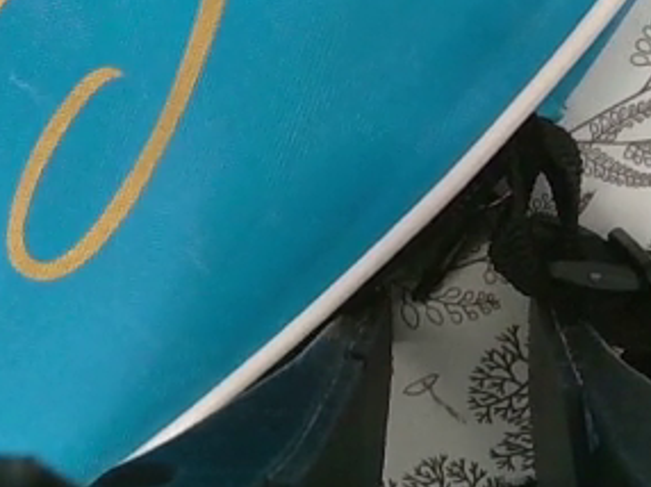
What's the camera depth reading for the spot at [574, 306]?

approx. 13.4 centimetres

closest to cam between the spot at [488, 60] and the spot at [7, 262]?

the spot at [488, 60]

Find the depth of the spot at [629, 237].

approx. 14.2 centimetres

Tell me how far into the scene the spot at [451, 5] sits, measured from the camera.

approx. 12.8 centimetres

